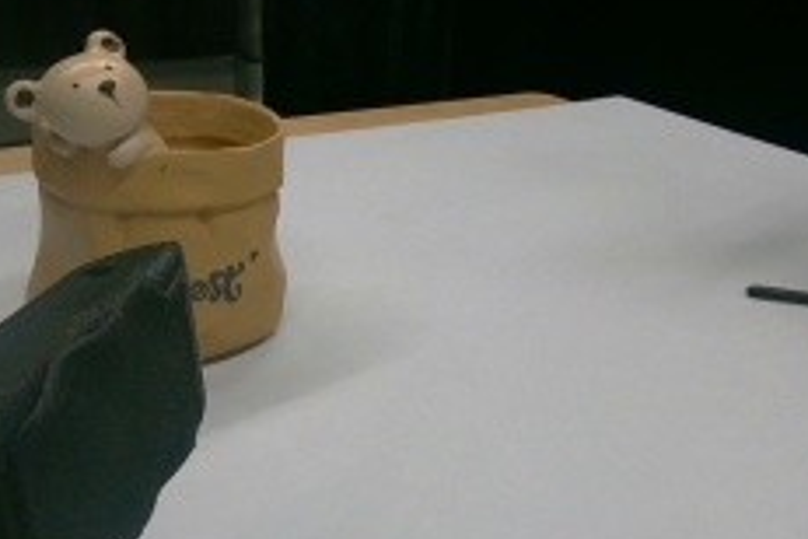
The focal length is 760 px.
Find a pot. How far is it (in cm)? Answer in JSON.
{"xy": [159, 211], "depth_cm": 22.6}
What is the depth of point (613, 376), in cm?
29.1
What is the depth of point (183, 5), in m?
1.807
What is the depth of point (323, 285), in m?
0.325
